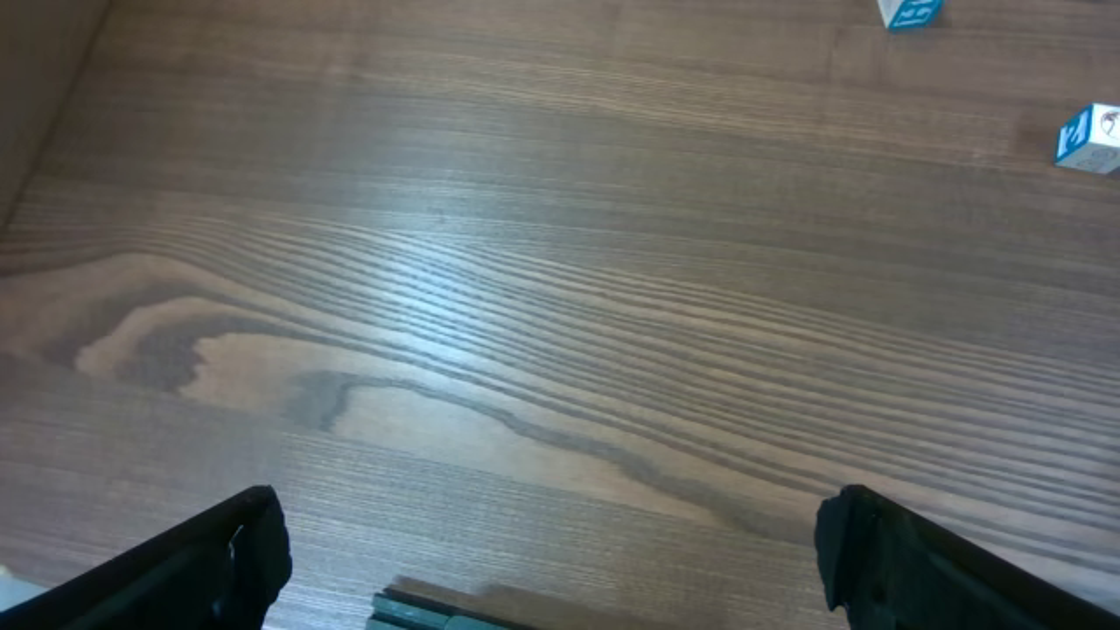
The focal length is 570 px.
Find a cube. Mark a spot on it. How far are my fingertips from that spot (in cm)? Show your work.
Where the fingertips would meet: pixel (556, 517), depth ~ 9.5 cm
Cube: pixel (1091, 132), depth ~ 34.9 cm
Ahead = object depth - fingertip depth = 34.9 - 9.5 = 25.4 cm
Right of the fingertips ~ 32.8 cm
Down from the fingertips ~ -14.8 cm
Distance = sqrt(ahead**2 + right**2 + down**2) = sqrt(25.4**2 + 32.8**2 + (-14.8)**2) = 44.0 cm
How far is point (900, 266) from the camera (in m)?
0.373
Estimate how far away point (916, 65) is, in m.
0.408
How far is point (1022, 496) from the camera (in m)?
0.331
